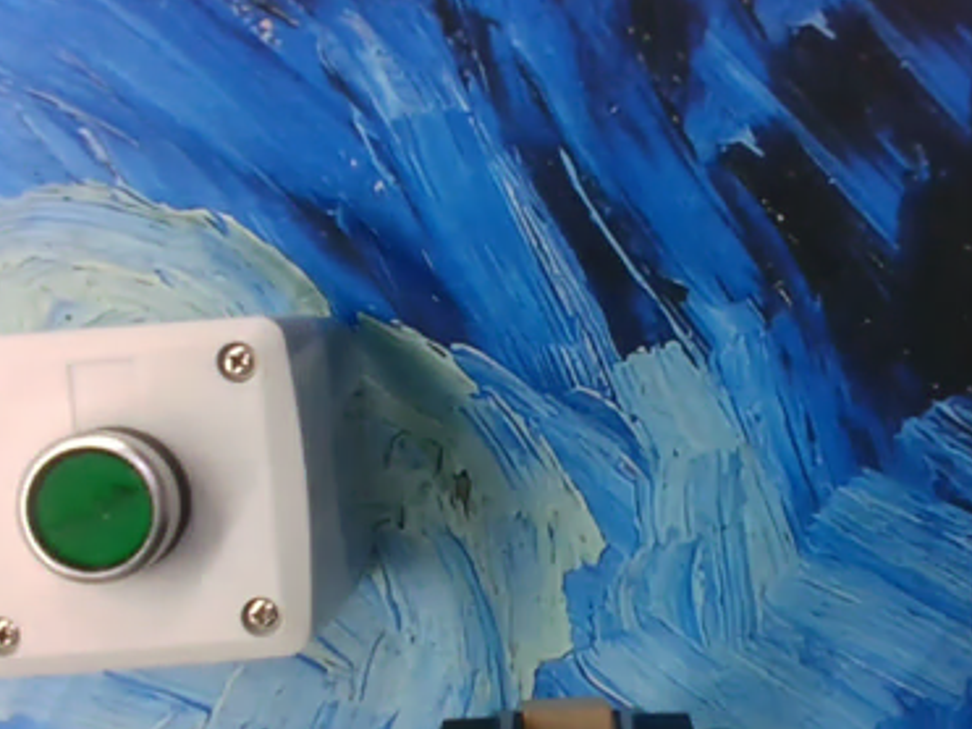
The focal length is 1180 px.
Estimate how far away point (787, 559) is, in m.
0.302
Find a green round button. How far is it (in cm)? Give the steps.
Location: (93, 499)
Opposite edges: (27, 510), (153, 510)
Size in the image = 153 - 27 = 126 px
Physical size ~ 2.3 cm
Distance from the camera = focal length * physical size / size in the image = 1180 * 2.3 / 126 = 21.5 cm
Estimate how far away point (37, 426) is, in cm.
22.8
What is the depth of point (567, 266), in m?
0.296
